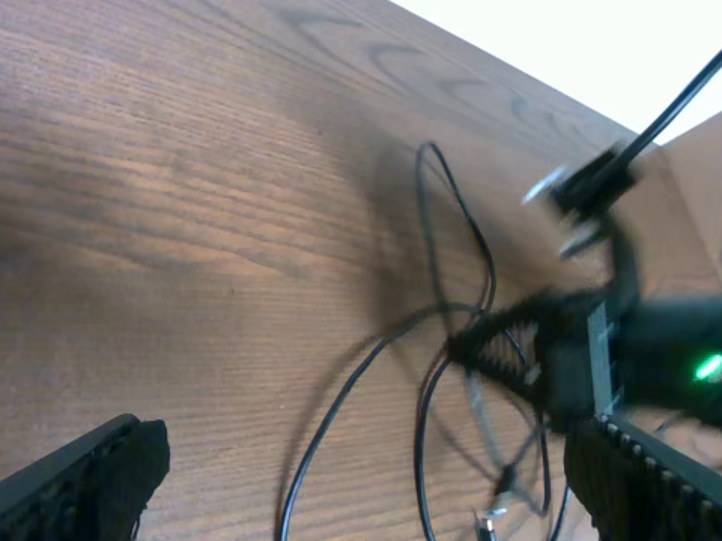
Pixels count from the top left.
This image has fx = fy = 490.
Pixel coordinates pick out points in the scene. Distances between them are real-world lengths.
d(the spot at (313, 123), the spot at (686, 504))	37.6 cm
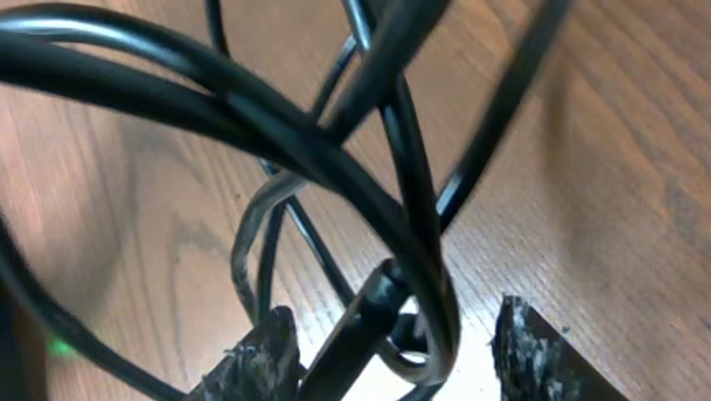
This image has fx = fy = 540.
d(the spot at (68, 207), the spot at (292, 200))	21.7 cm
